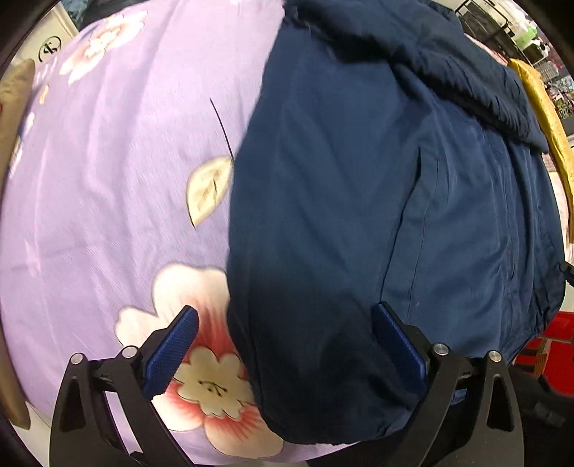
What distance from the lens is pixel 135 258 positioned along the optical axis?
0.442 feet

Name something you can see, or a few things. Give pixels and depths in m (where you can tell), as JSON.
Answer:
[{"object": "lilac flowered sheet", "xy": [108, 180], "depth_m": 0.135}, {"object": "jacket", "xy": [359, 201]}]

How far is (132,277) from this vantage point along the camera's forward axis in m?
0.134

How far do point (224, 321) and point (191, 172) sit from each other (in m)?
0.109

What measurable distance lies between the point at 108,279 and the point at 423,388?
20.2 cm

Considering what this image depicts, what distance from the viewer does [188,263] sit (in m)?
0.141

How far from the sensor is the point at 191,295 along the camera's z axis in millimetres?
140

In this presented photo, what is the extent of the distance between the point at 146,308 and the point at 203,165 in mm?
114

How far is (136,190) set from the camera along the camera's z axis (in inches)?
5.44

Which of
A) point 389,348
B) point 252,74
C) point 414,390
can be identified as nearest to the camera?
point 414,390

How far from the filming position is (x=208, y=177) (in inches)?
5.81

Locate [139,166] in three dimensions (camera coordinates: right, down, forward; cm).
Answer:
(-11.6, -6.0, 14.0)

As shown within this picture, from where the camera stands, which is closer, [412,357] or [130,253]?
[412,357]

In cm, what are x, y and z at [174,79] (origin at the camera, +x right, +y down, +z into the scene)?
(-10.7, -15.7, 15.1)

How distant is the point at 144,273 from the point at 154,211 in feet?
0.151

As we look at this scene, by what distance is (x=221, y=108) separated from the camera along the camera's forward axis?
15.5 cm

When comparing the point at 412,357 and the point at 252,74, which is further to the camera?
the point at 252,74

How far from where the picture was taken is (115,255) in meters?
0.132
